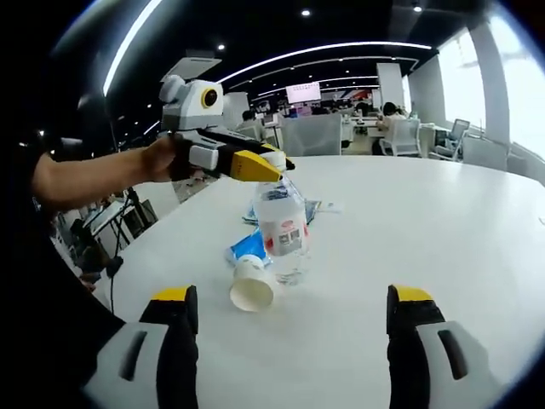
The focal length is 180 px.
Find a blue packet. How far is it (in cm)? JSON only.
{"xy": [250, 244], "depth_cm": 38.5}
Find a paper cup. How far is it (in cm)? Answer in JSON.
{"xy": [252, 289], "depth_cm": 25.3}
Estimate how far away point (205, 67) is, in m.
2.49
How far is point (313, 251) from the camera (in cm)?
37.7
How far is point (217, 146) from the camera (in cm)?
16.3
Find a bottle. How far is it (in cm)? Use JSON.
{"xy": [278, 204], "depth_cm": 19.6}
